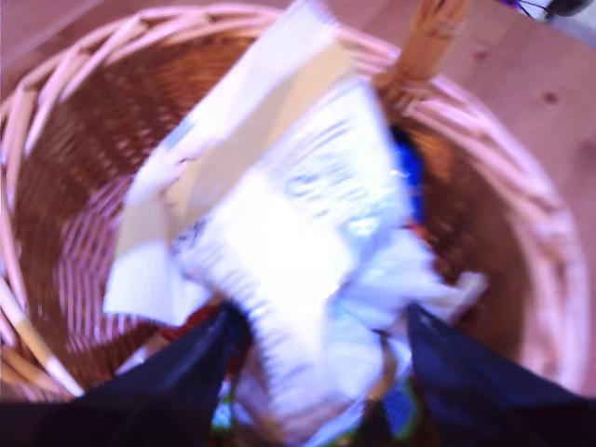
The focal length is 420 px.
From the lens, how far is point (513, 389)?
0.08 m

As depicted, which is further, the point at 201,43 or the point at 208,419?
the point at 201,43

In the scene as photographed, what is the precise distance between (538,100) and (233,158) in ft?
0.93

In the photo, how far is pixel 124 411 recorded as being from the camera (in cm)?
7.5

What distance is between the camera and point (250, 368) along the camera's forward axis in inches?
5.28

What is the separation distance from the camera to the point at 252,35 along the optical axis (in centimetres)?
18.5

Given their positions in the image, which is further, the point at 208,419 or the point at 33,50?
the point at 33,50

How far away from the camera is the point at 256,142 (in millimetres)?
138

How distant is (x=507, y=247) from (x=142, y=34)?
169mm

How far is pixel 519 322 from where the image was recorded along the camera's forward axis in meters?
0.14

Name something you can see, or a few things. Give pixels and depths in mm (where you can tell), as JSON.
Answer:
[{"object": "blue bag", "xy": [407, 171]}, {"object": "basket", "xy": [549, 252], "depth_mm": 140}, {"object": "large white-and-yellow bag", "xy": [290, 214], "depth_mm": 130}]

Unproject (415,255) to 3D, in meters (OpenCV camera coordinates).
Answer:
(0.038, 0.009, 0.146)

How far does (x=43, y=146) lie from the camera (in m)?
0.16

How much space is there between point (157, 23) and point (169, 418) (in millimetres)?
160

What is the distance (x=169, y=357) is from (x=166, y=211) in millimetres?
64

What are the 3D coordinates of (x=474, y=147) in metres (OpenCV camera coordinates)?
(0.065, -0.031, 0.161)

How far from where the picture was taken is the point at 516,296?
0.14 metres

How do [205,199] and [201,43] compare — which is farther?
[201,43]
